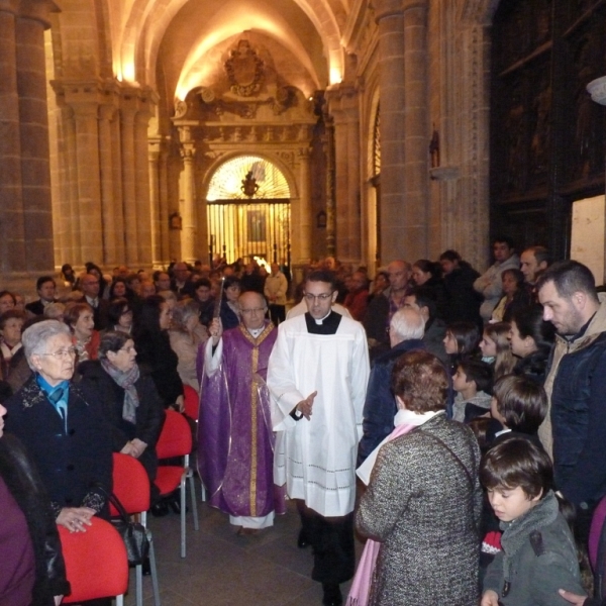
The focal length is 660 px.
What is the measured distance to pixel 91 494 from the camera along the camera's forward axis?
312 cm

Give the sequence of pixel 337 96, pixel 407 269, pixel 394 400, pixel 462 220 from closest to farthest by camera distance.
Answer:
pixel 394 400 < pixel 407 269 < pixel 462 220 < pixel 337 96

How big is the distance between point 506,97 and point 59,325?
6.18 m

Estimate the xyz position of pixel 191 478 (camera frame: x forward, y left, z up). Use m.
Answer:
(4.57, 0.77, -1.21)

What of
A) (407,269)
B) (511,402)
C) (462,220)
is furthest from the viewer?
(462,220)

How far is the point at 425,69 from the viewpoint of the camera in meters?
9.22

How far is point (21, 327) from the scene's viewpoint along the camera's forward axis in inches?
212

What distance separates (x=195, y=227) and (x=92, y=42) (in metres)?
10.7

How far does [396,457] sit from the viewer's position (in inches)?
91.7

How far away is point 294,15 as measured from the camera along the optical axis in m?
23.6

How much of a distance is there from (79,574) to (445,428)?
1677 millimetres

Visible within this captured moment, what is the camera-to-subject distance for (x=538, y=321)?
3.43m

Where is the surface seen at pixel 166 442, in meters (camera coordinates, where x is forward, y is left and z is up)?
(4.54, 0.94, -0.96)

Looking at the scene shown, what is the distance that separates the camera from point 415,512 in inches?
93.7

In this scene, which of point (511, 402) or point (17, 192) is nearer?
point (511, 402)

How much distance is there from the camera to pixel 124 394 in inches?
164

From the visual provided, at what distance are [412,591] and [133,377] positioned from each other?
2336mm

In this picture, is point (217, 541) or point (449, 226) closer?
point (217, 541)

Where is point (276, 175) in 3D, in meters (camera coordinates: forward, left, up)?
(26.95, 1.09, 5.21)

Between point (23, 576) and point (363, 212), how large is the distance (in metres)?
14.5

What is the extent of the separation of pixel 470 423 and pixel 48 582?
6.52ft

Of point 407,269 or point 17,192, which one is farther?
point 17,192

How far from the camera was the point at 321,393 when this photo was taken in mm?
3939
